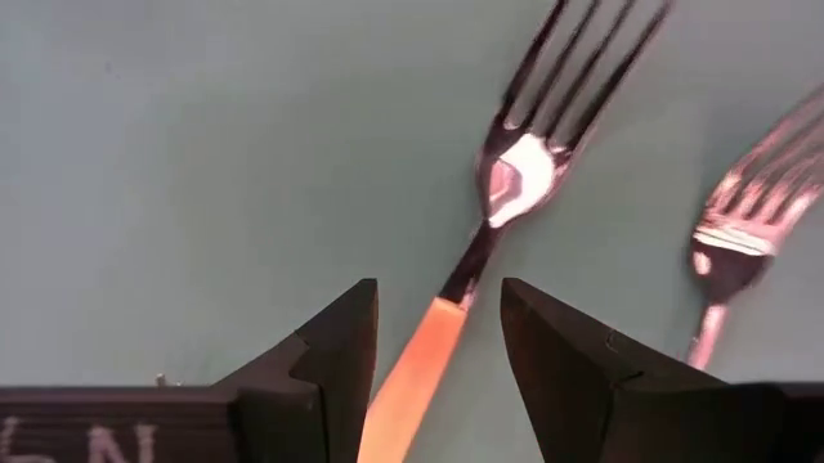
1. Suppose someone rolled the orange handle at pixel column 402, row 400 directly at the metal-tined fork at pixel column 765, row 193. Would it head toward the left or right of the photo?
right
2. To tow the metal-tined fork at pixel column 765, row 193 further from the centre of the photo, which side of it should the rope be tied to, left or right?
right
3. To drag a selection box from the center of the metal-tined fork at pixel column 765, row 193 to the center of the orange handle at pixel column 402, row 400 in top-origin pixel coordinates, would the y displacement be positive or negative?
positive
4. Suppose the gripper picks items starting from the bottom of the frame and working up. Which of the orange handle at pixel column 402, row 400 or the metal-tined fork at pixel column 765, row 193 does it pick first?
the orange handle
